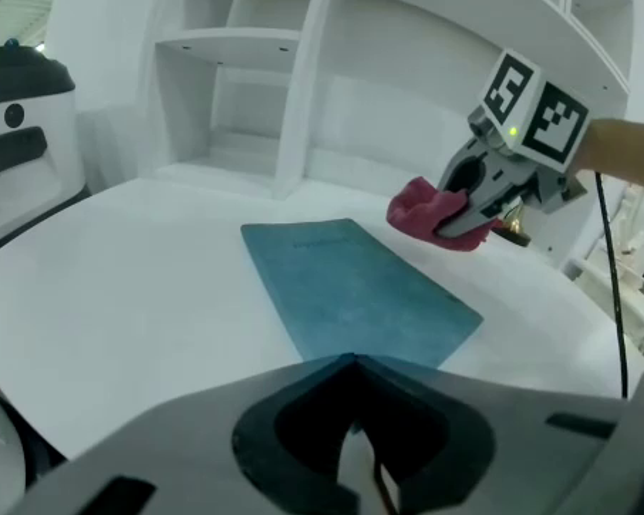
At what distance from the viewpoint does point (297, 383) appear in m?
0.080

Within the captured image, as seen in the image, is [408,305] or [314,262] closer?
[408,305]

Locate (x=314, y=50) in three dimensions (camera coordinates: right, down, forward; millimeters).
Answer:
(-23, -335, 267)

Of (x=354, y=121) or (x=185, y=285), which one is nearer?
(x=185, y=285)

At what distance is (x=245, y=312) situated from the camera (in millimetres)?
147

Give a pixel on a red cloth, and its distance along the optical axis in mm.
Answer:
(434, 209), 190 mm

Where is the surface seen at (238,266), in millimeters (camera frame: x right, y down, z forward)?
(-74, 8, 187)

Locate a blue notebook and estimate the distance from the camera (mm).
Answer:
(356, 295), 171 mm

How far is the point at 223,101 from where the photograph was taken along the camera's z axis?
480 millimetres

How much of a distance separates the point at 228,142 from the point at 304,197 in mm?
316

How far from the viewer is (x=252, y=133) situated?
52.0 cm

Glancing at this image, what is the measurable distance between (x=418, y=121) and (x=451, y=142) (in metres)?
0.115

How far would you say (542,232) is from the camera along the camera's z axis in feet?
1.380

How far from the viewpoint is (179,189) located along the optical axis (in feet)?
1.064

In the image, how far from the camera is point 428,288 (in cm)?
19.2

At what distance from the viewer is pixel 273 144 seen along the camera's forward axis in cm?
51.6

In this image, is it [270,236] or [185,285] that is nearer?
[185,285]

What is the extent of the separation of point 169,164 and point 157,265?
1.170ft

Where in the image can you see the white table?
(113, 279)

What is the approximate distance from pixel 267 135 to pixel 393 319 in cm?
55.6
